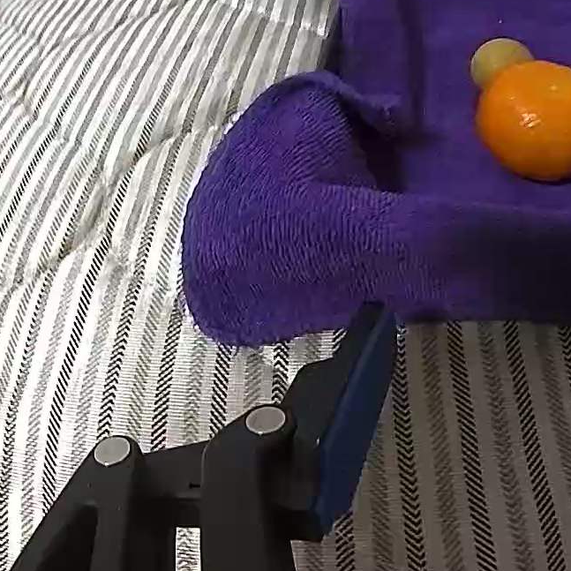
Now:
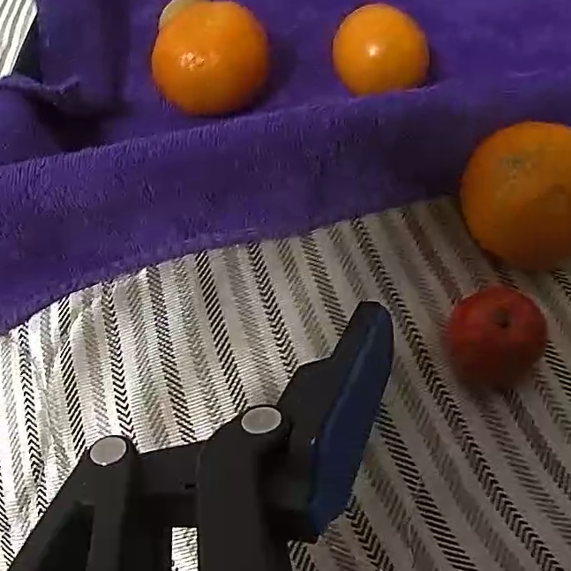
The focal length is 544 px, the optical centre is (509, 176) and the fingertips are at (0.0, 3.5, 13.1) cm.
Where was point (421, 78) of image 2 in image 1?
out of view
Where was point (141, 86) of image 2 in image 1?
[444, 117]
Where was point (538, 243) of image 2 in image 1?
out of view
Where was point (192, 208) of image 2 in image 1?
[518, 281]
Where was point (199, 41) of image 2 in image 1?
[543, 105]
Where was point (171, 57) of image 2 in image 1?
[509, 110]
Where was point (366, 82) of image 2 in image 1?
out of view
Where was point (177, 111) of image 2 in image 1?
[501, 165]
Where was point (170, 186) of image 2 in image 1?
[505, 256]
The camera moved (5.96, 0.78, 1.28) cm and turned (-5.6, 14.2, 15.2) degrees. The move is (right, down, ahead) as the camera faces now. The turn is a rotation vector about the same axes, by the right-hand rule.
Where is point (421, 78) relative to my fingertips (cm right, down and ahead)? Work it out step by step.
In image 1: out of view, so can't triangulate
Depth by eye ≈ 17.8 cm
Right of the camera = (x − centre x) × depth / focal length = (421 − 509) × 17.8 / 544 = -2.9 cm
Down from the camera = (y − centre y) × depth / focal length = (78 − 176) × 17.8 / 544 = -3.2 cm
From the fingertips = (right, down, depth) − fingertips = (-2.9, -3.2, 17.8) − (0.0, 3.5, 13.1) = (-2.9, -6.7, 4.7) cm
If I closed now, would that point be between the fingertips? no
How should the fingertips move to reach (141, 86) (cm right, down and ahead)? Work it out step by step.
In image 1: (444, 117)
Lens distortion: too large to triangulate
Depth by eye ≈ 16.6 cm
Right of the camera ≈ -13.6 cm
Down from the camera ≈ -3.4 cm
From the fingertips = (right, down, depth) − fingertips = (-13.6, -3.4, 16.6) − (0.0, 3.5, 13.1) = (-13.6, -6.9, 3.5) cm
If I closed now, would that point be between the fingertips? no
